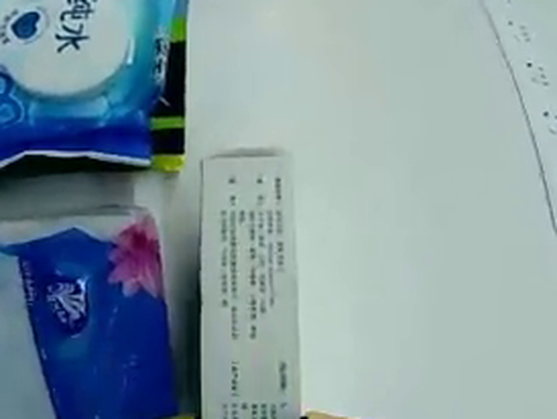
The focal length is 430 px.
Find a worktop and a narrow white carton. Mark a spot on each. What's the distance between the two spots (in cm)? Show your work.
Worktop: pixel (413, 259), depth ≈ 19.7 cm
Narrow white carton: pixel (251, 340), depth ≈ 11.7 cm
Difference across the image ≈ 8.1 cm
Depth difference = 19.7 − 11.7 = 8.0 cm
Distance = √(difference across the image² + depth difference²) = √(8.1² + 8.0²) = 11.4 cm
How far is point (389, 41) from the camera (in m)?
0.231
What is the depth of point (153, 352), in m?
0.127
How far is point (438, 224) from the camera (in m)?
0.204
